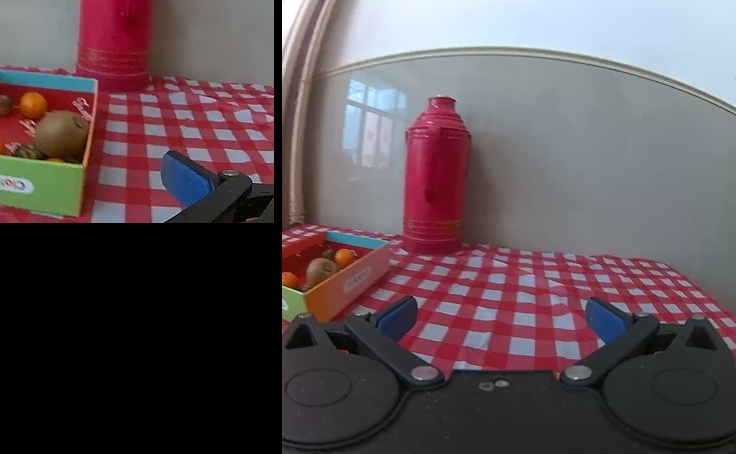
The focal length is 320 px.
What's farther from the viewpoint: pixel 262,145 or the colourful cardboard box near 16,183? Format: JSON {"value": "pixel 262,145"}
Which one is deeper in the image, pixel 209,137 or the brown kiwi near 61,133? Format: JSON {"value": "pixel 209,137"}
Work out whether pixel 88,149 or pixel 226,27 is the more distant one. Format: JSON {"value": "pixel 226,27"}
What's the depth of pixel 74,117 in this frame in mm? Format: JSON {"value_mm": 302}
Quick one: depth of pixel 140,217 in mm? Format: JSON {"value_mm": 287}
